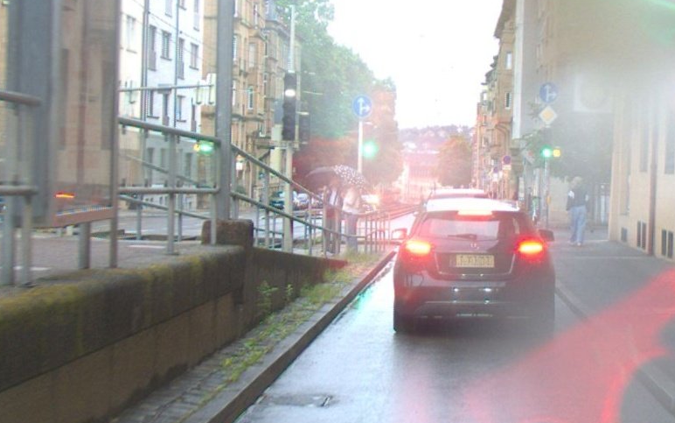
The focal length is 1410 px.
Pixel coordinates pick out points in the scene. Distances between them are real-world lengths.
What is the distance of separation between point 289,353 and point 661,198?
19320 millimetres

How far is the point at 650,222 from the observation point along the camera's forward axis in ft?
104

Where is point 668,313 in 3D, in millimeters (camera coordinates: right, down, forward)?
(4002, 1184, 16813)

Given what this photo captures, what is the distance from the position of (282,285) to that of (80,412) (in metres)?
8.38

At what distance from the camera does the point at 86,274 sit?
8.66m

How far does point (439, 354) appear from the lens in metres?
14.5

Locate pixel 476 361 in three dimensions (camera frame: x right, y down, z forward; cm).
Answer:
(127, 131, 1293)

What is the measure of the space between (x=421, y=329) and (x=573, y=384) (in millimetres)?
3628

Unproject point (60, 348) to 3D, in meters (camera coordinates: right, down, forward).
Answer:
(-1.28, 0.61, 6.80)

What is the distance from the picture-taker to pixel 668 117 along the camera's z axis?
1162 inches

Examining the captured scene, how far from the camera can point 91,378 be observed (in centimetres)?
783

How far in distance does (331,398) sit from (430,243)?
4.37 metres

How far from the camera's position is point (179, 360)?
10.2 meters

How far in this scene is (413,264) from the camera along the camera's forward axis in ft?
48.4

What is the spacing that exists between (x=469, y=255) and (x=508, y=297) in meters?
0.59

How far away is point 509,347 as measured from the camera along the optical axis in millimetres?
14298

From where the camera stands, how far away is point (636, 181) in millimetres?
34706
